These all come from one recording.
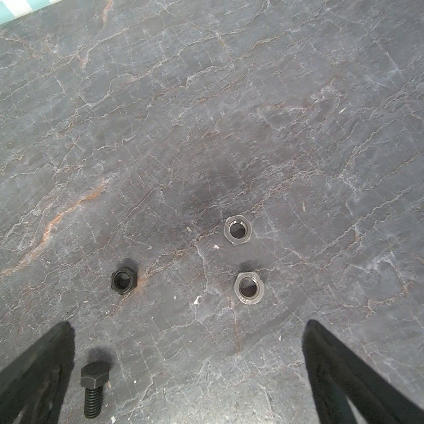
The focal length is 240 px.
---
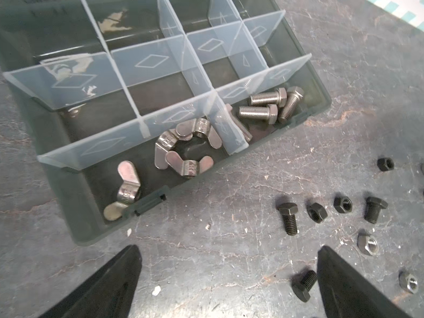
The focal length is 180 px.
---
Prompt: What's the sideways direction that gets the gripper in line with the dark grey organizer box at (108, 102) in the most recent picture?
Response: Left

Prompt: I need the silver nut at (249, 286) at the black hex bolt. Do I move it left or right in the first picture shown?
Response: Left

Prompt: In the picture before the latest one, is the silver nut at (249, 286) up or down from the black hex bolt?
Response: Up

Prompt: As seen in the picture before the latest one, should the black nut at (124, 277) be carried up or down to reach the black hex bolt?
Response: Down

